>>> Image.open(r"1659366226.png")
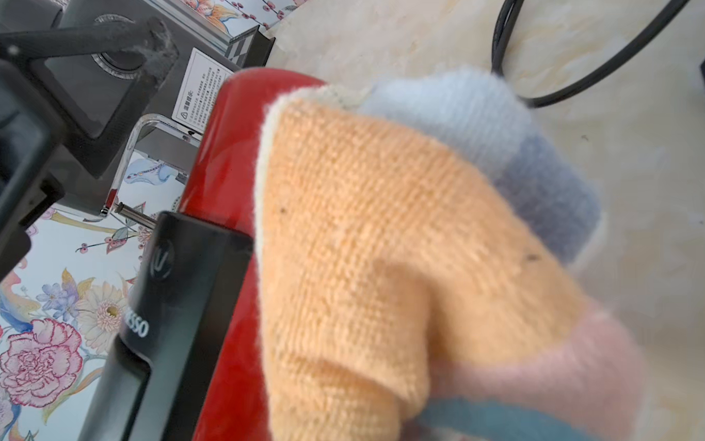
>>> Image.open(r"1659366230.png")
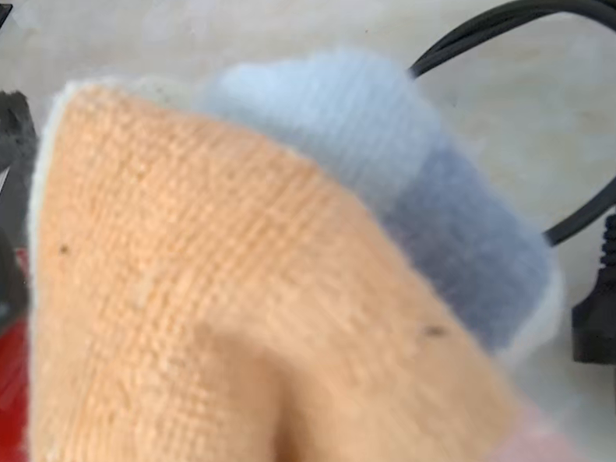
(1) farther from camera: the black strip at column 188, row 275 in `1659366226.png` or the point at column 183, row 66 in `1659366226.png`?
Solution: It would be the point at column 183, row 66 in `1659366226.png`.
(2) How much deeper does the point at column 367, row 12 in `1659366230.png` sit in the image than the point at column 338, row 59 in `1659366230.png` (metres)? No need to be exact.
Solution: It's 0.32 meters farther away.
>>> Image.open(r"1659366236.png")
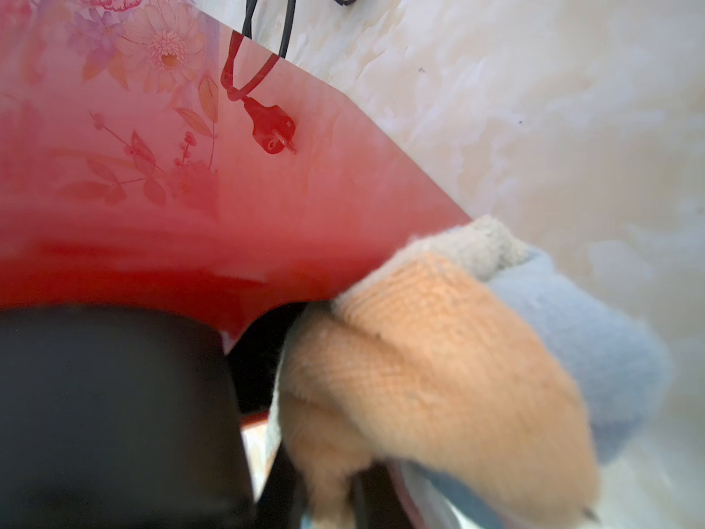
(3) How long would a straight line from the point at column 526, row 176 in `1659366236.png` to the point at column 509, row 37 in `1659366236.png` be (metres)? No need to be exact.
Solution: approx 0.07 meters
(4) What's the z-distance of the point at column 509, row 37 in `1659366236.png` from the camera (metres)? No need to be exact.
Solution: 0.16 meters.
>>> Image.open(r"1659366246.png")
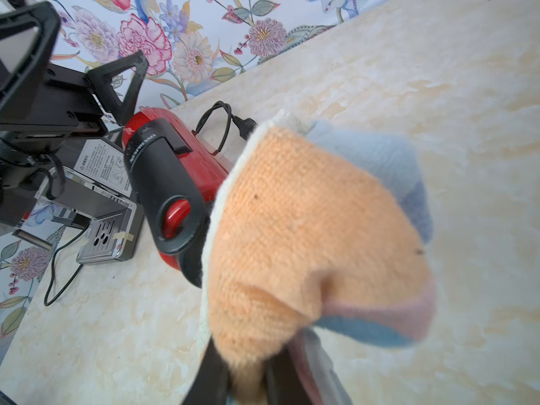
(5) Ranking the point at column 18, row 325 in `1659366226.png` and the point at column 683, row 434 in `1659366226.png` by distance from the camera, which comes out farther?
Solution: That's the point at column 18, row 325 in `1659366226.png`.
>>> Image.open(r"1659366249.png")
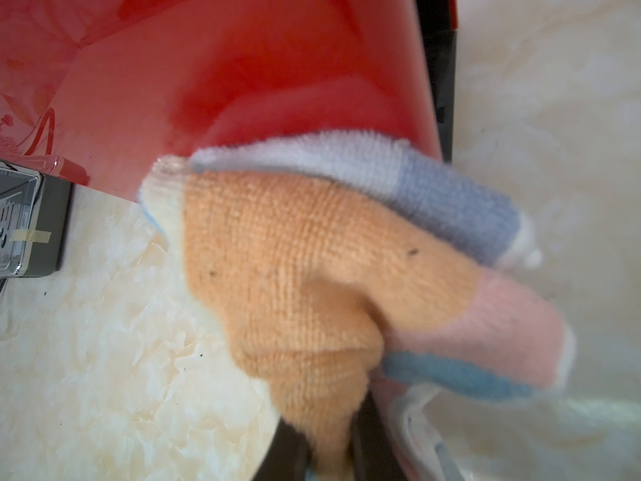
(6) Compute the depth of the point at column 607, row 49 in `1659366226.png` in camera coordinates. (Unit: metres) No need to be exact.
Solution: 0.24 meters or so.
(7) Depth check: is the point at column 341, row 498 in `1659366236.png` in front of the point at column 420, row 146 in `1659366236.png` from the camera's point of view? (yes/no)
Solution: Yes
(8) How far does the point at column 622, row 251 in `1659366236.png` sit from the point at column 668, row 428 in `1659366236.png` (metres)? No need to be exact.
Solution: 0.06 meters
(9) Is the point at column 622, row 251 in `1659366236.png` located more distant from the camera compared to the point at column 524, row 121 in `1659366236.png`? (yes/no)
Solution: No
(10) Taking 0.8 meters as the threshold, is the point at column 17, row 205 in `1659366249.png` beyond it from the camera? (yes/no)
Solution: No
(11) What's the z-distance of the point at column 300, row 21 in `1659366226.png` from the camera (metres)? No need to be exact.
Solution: It's about 0.60 meters away.
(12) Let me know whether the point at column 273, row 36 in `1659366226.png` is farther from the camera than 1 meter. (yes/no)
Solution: No
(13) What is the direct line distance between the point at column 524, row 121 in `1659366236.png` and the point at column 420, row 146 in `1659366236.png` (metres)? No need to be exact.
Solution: About 0.05 meters, straight-line.
